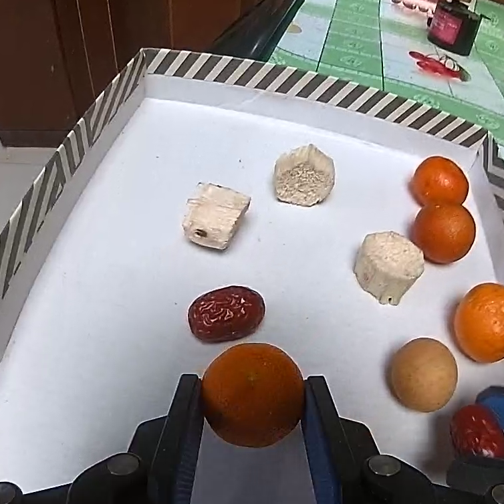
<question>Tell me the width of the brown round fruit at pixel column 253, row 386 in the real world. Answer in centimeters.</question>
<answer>2.9</answer>
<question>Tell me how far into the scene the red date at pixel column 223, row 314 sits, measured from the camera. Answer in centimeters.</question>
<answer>14.6</answer>
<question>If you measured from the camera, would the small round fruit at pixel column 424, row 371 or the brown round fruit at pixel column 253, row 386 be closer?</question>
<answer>brown round fruit</answer>
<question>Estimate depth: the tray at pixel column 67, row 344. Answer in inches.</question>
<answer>5.7</answer>
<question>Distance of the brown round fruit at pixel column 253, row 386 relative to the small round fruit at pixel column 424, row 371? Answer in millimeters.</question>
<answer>66</answer>
